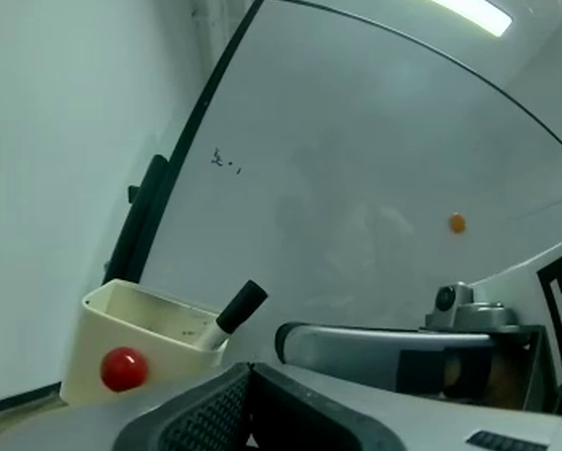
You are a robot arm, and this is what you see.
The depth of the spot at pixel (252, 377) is 92 mm.
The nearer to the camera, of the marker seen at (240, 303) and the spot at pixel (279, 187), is the marker seen at (240, 303).
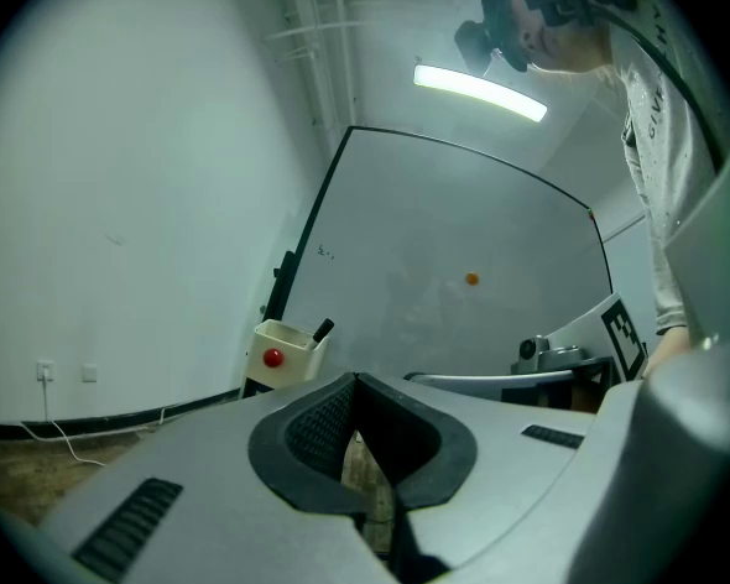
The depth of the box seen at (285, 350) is 299 mm.
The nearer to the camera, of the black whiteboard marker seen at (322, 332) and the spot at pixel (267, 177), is the black whiteboard marker seen at (322, 332).
